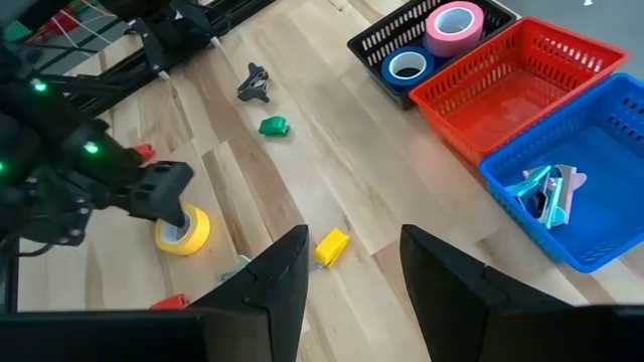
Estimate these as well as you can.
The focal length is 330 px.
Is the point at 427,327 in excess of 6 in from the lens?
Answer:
No.
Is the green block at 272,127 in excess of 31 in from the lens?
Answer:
No.
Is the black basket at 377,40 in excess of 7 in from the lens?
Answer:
Yes.
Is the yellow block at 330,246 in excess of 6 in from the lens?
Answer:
Yes.
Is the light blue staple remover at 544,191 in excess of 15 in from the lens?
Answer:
No.
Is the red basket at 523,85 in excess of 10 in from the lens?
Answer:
Yes.
